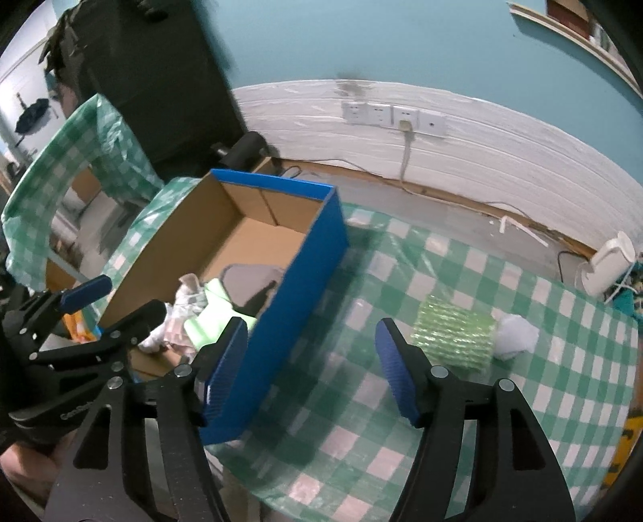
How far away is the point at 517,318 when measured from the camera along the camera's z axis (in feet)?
0.668

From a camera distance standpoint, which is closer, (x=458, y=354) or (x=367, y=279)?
(x=458, y=354)

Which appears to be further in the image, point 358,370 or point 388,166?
point 388,166

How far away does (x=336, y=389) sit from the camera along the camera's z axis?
0.237m

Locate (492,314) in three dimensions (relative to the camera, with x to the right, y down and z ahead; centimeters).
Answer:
(22.5, 6.6, 24.4)

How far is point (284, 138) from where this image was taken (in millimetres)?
924

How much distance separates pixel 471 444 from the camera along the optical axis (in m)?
0.167

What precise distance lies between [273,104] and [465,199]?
778mm

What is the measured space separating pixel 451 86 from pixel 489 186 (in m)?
0.358

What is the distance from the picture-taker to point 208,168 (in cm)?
89.8

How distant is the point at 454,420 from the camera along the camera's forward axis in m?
0.050

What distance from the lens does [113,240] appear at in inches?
45.46

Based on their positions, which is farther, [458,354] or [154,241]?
[154,241]

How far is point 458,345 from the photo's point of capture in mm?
225

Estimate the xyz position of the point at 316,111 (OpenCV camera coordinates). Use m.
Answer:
(0.017, -0.517, 0.747)

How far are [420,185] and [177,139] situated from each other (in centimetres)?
91.9

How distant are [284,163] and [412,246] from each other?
34.73 inches
